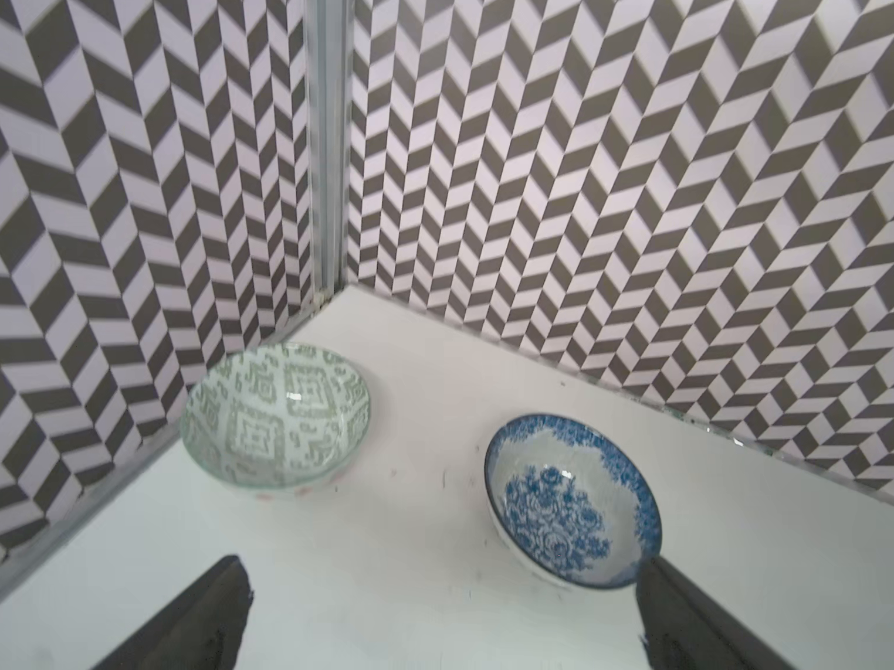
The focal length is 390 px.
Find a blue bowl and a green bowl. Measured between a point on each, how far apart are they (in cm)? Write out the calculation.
Blue bowl: at (574, 502), depth ≈ 32.5 cm
Green bowl: at (275, 417), depth ≈ 34.5 cm
Gap in the image plane ≈ 26.0 cm
Depth gap = 34.5 - 32.5 = 2.0 cm
Total distance = √(gap in the image plane² + depth gap²) = √(26.0² + 2.0²) = 26.1 cm
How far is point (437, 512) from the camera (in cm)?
30.8
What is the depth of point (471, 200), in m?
0.44
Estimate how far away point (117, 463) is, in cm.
34.7
